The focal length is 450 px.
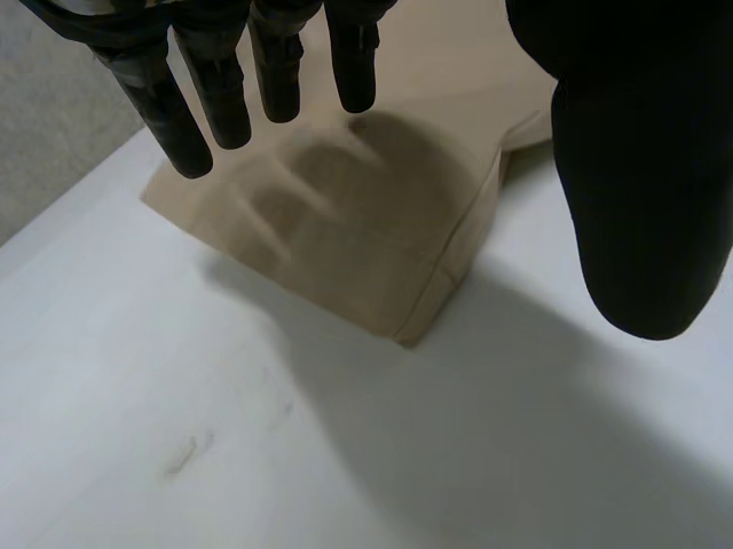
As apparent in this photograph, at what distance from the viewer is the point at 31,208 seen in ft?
1.969

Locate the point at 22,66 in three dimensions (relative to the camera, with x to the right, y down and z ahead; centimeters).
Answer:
(-41.5, -25.5, 53.6)

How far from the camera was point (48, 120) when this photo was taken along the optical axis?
570 millimetres

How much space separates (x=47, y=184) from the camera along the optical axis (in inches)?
23.55

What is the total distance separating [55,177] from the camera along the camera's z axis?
600 mm

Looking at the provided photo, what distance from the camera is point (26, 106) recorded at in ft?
1.816

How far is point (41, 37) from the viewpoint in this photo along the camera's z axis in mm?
533

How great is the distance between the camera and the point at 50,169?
594 mm

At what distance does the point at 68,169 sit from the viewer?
1.980 ft

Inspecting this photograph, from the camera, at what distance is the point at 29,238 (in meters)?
0.535
